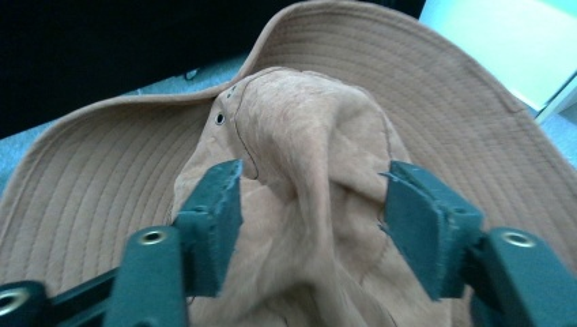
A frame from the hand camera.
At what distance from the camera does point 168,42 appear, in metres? 1.030 metres
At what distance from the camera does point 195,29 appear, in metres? 1.041 metres
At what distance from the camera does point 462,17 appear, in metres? 1.189 metres
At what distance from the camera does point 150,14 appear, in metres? 0.926 metres
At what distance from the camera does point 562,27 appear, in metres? 0.992 metres
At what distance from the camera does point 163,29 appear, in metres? 0.985 metres
